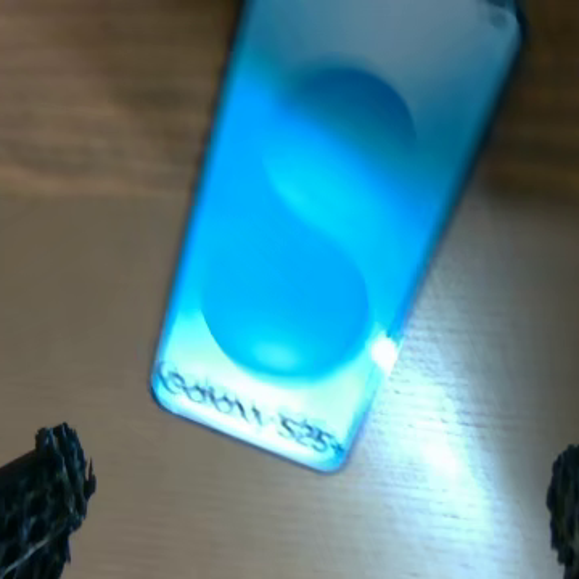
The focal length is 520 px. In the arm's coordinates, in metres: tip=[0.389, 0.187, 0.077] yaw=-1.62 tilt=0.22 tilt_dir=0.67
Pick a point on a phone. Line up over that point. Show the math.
Phone: pixel (365, 79)
Spot straight below the gripper: (350, 325)
Error right in the image ≈ 0.002 m
Error up in the image ≈ 0.075 m
Image right, in the arm's axes = (cos(yaw), sin(yaw)) = (cos(-1.62), sin(-1.62)) = (-0.049, -0.999)
Image up, in the arm's axes = (-sin(yaw), cos(yaw)) = (0.999, -0.049)
Move = error right × image right + error up × image up = 0.002 × (-0.049, -0.999) + 0.075 × (0.999, -0.049) = (0.075, -0.006) m
Goal = tip + move = (0.389, 0.187) + (0.075, -0.006) = (0.464, 0.181) m
Distance to move = √(0.075² + (-0.006)²) = 0.075 m
Lined up before the move (within 0.02 m)? 0.075 ≥ 0.02, so no
